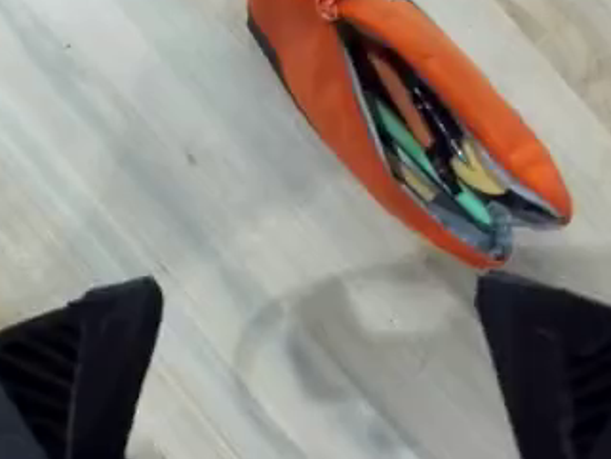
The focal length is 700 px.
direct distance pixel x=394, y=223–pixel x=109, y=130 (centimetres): 20
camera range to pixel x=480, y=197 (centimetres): 42
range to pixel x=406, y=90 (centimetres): 40
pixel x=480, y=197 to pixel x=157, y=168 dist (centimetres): 21
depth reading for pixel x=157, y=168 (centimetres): 47
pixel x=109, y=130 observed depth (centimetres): 47
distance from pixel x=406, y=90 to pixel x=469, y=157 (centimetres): 5
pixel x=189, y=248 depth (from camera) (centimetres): 47
